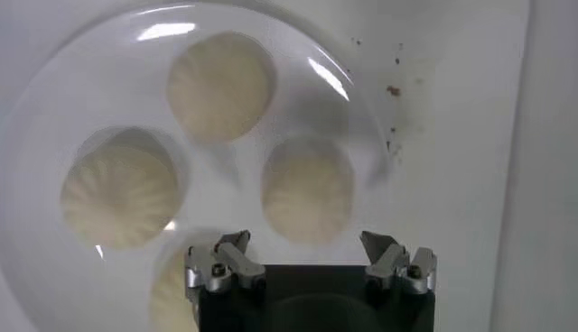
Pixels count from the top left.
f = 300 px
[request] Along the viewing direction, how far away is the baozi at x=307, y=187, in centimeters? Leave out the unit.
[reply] 27
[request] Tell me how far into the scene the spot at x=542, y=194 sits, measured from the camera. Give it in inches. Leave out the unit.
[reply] 11
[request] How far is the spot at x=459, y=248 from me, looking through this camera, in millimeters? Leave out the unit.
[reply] 310
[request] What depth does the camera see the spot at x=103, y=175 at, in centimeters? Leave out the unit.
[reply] 24
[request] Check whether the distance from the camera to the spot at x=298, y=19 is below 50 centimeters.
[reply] yes
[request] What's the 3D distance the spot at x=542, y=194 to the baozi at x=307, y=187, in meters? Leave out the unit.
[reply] 0.23
